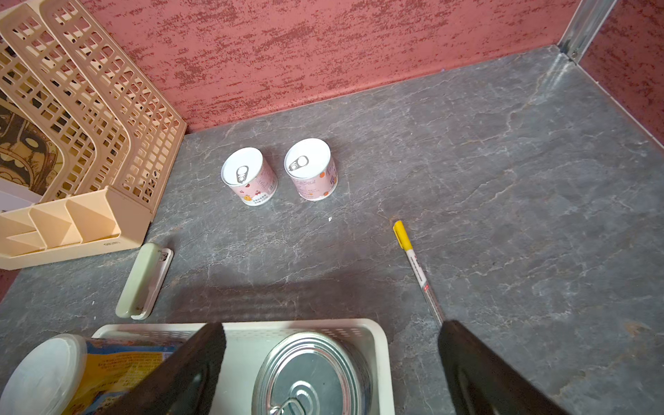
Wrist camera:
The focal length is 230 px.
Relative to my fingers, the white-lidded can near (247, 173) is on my left.
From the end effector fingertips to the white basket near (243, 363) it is 26.8 centimetres.
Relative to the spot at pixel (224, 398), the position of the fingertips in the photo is higher.
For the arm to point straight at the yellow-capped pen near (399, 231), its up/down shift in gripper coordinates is 9.0 centimetres down.
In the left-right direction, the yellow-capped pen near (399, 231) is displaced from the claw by 9.9 centimetres to the right.
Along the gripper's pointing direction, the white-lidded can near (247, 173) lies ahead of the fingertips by 29.7 centimetres.
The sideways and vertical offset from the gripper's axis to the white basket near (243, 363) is 11.0 centimetres to the left and 21.5 centimetres down.
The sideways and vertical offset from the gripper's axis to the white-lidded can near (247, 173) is 13.4 centimetres to the left and 4.1 centimetres down.
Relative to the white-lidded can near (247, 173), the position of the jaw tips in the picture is lower.
